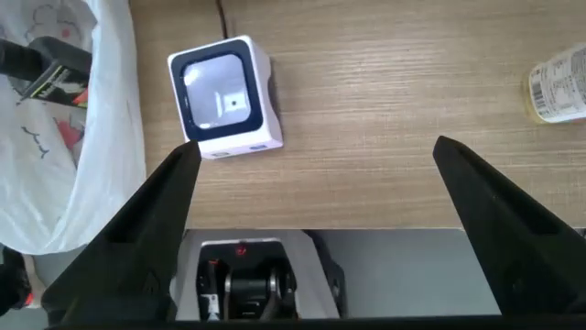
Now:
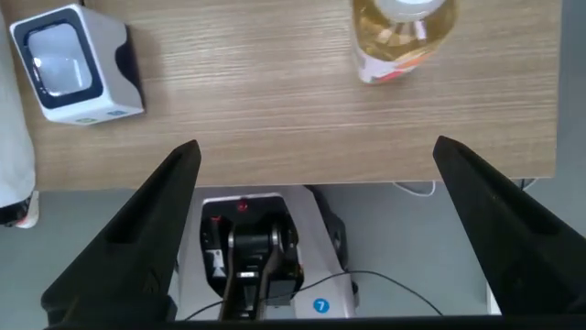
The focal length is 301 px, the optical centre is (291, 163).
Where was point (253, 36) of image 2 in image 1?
[410, 71]
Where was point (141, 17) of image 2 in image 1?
[285, 51]
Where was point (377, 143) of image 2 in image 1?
[550, 187]
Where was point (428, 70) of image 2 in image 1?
out of view
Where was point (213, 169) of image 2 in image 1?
[358, 210]
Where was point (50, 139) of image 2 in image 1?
hidden
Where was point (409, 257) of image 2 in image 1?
[463, 300]
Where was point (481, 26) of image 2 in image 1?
out of view
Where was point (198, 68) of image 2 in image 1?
[346, 102]
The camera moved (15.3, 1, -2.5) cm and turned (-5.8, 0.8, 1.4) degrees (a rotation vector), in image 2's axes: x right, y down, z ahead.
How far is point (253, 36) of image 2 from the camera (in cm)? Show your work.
In image 1: (410, 71)
Lens distortion: small
With the camera's turn undone = (410, 71) rotated by (5.8, -0.8, -1.4) degrees = (407, 34)
Disparity in x = 407 - 253 = 154 px
Pixels from centre = 407 - 291 = 116 px
Depth = (focal length × move right - pixels from centre × move ahead) / disparity = (301 × 15.3 - 116 × (-2.5)) / 154 = (4605.3 - (-290)) / 154 = 4895.3 / 154 = 31.8 cm
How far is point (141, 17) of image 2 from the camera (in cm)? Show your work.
In image 1: (285, 51)
Lens distortion: small
With the camera's turn undone = (285, 51) rotated by (5.8, -0.8, -1.4) degrees = (277, 15)
Disparity in x = 277 - 141 = 136 px
Pixels from centre = 277 - 291 = -14 px
Depth = (focal length × move right - pixels from centre × move ahead) / disparity = (301 × 15.3 - (-14) × (-2.5)) / 136 = (4605.3 - 35) / 136 = 4570.3 / 136 = 33.6 cm
